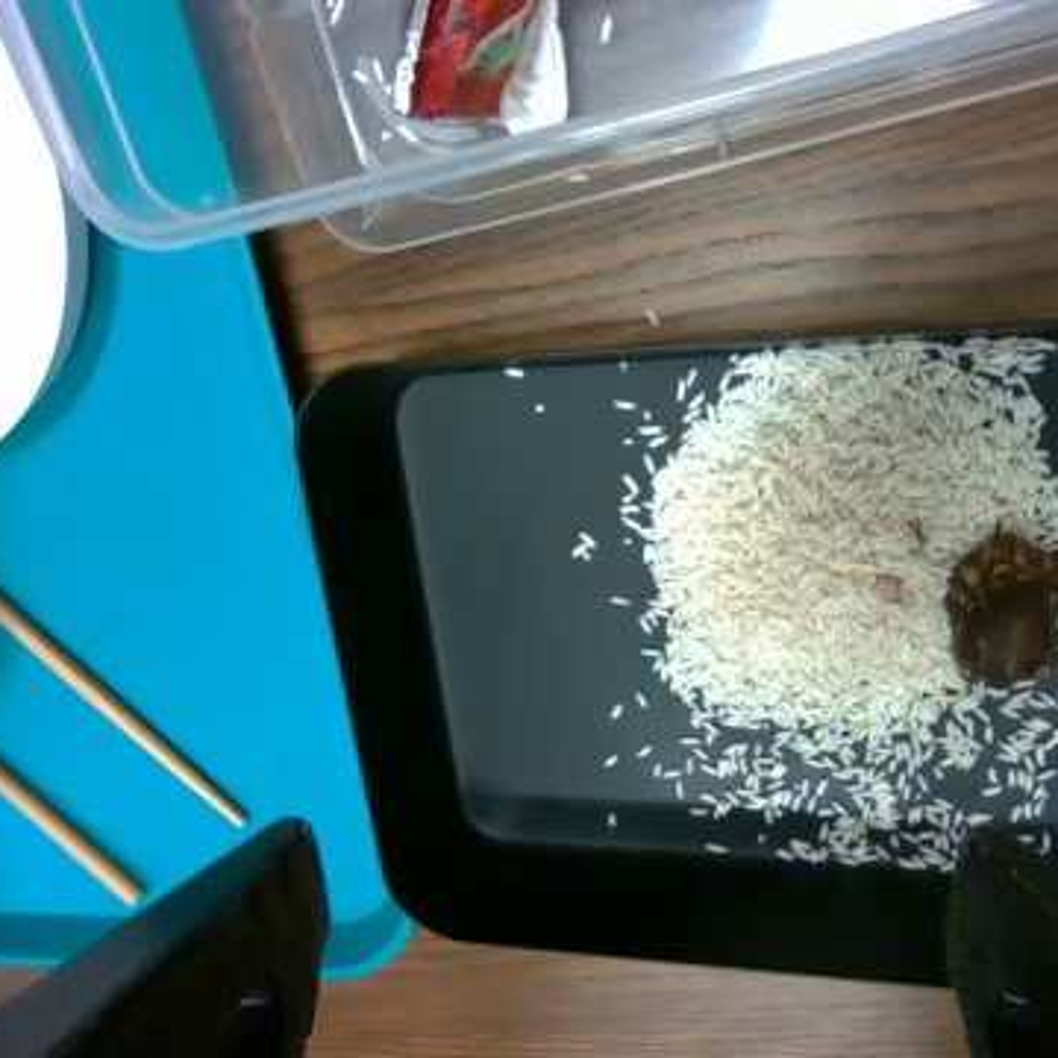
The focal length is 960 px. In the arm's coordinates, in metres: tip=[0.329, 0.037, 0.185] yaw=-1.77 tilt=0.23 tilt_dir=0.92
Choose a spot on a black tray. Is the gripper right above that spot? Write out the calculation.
Black tray: at (459, 480)
Spot straight below the gripper: (776, 441)
Error right in the image ≈ -0.097 m
Error up in the image ≈ -0.020 m
Image right, in the arm's axes = (cos(yaw), sin(yaw)) = (cos(-1.77), sin(-1.77)) = (-0.198, -0.980)
Image up, in the arm's axes = (-sin(yaw), cos(yaw)) = (0.980, -0.198)
Move = error right * image right + error up * image up = -0.097 * (-0.198, -0.980) + (-0.020) * (0.980, -0.198) = (0.000, 0.099) m
New position = tip + move = (0.329, 0.037) + (0.000, 0.099) = (0.329, 0.136) m
Length of the move = sqrt(0.000^2 + 0.099^2) = 0.099 m
Lined up (within 0.02 m)? 0.099 >= 0.02, so no
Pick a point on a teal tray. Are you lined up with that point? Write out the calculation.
Teal tray: at (127, 515)
Spot straight below the gripper: (776, 441)
Error right in the image ≈ -0.223 m
Error up in the image ≈ -0.042 m
Image right, in the arm's axes = (cos(yaw), sin(yaw)) = (cos(-1.77), sin(-1.77)) = (-0.198, -0.980)
Image up, in the arm's axes = (-sin(yaw), cos(yaw)) = (0.980, -0.198)
Move = error right * image right + error up * image up = -0.223 * (-0.198, -0.980) + (-0.042) * (0.980, -0.198) = (0.003, 0.227) m
New position = tip + move = (0.329, 0.037) + (0.003, 0.227) = (0.332, 0.264) m
Length of the move = sqrt(0.003^2 + 0.227^2) = 0.227 m
Lined up (within 0.02 m)? 0.227 >= 0.02, so no
